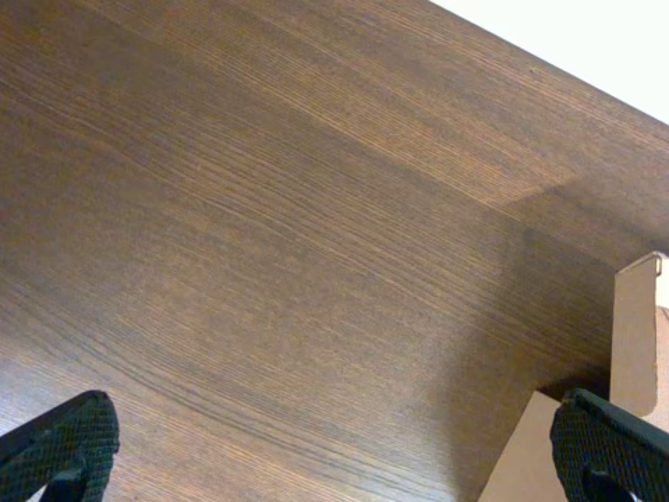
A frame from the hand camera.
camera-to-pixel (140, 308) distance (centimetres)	37.9
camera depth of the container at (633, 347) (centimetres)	31.4
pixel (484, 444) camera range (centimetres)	39.2
